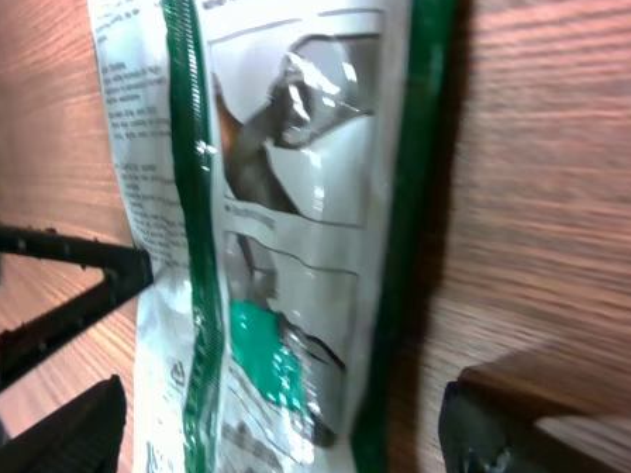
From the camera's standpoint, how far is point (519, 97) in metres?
0.079

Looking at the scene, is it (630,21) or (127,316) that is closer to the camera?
(630,21)

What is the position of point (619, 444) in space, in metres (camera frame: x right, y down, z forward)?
(0.050, 0.034, 0.078)

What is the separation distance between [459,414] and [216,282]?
0.074 metres

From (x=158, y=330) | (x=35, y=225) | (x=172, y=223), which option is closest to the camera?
(x=172, y=223)

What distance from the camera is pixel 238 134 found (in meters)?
0.109

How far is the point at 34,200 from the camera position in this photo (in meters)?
0.286

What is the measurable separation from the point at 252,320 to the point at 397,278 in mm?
41

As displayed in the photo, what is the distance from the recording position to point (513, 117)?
0.080 metres

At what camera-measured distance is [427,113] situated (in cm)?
8.5

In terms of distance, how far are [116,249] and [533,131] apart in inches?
5.60

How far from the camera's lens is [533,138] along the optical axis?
0.079 metres

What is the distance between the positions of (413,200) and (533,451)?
1.81 inches

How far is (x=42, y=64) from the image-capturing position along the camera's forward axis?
0.232 m

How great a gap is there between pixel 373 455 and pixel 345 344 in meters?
0.033

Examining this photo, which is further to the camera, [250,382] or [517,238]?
[250,382]

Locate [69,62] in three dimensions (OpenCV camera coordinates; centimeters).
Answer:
(-11.7, -8.3, 20.8)

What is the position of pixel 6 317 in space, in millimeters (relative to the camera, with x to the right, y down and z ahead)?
(-305, 80, 427)

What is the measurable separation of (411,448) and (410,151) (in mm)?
70

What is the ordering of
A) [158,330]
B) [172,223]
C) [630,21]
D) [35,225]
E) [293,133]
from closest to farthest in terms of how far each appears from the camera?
1. [630,21]
2. [293,133]
3. [172,223]
4. [158,330]
5. [35,225]

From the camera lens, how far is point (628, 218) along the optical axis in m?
0.072

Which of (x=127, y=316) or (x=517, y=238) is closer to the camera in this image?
(x=517, y=238)

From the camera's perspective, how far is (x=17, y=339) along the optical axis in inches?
5.82
